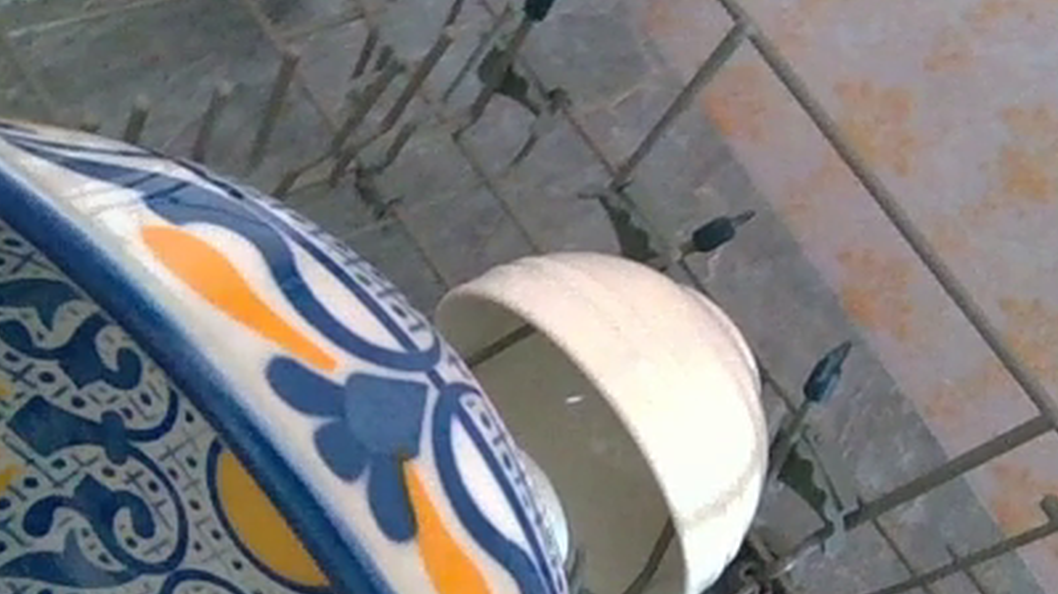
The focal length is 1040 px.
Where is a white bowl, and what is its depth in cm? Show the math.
Pixel: (666, 417)
Edge pixels: (548, 255), (723, 570)
Span in the image = √((723 - 548)² + (570 - 255)²) = 360 px
Physical span ≈ 9.9 cm
Depth = focal length · physical span / span in the image = 1040 · 9.9 / 360 = 28.6 cm
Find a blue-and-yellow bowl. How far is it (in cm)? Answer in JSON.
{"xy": [17, 523], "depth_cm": 13.7}
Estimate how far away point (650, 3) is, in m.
0.624
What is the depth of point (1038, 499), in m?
0.551
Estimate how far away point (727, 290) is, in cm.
49.4
